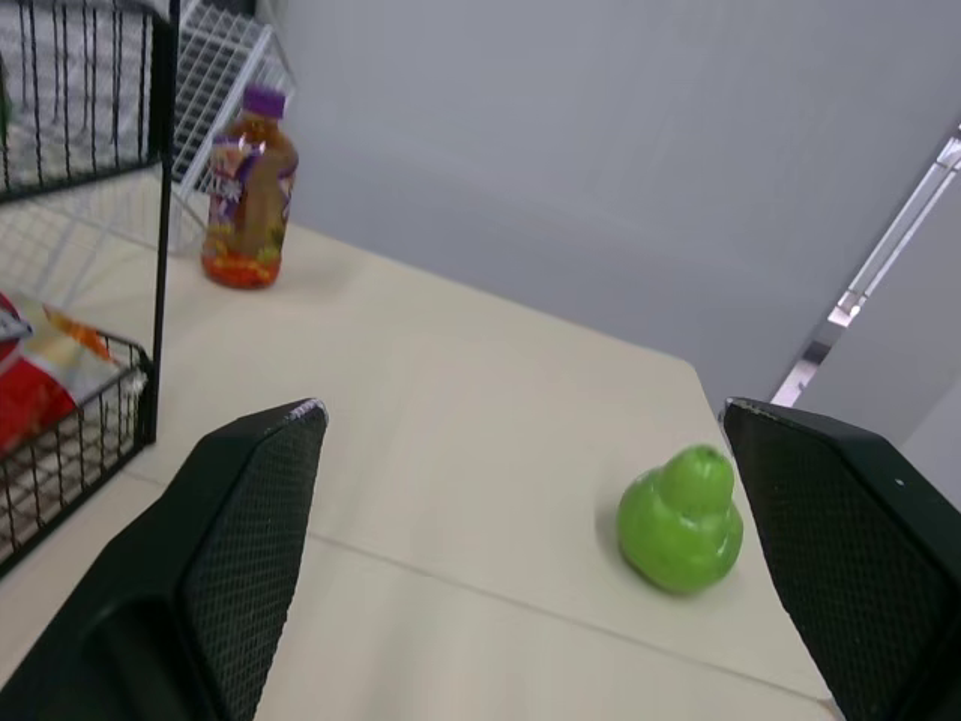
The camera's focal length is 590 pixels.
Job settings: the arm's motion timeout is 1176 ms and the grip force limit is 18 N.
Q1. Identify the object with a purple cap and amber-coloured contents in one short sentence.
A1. It is a plastic drink bottle.

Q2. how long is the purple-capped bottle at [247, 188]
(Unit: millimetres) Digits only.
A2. 151

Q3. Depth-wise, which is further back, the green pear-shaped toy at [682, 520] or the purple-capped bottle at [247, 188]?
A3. purple-capped bottle

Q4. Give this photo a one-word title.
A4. Tabletop

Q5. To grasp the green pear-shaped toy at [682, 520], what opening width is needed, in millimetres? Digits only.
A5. 69

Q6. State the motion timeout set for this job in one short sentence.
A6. The motion timeout is 1176 ms.

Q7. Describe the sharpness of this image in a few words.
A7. Slightly soft and blurry.

